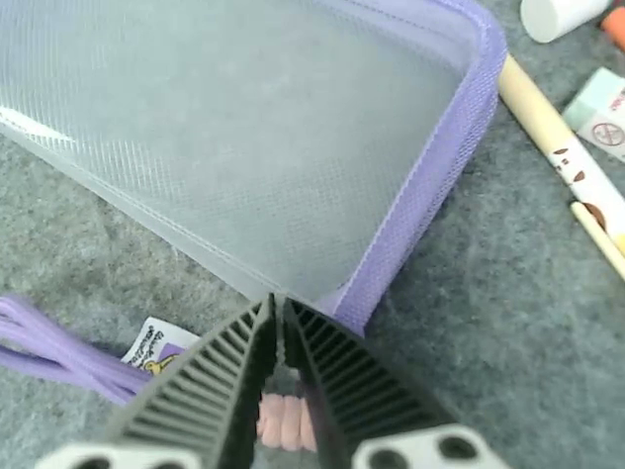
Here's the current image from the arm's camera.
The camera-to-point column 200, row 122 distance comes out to 16 cm.
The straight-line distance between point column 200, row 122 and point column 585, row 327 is 14 cm.
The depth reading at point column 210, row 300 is 15 cm.
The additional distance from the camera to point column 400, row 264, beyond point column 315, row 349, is 3 cm.
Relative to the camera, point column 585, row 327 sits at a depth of 14 cm.
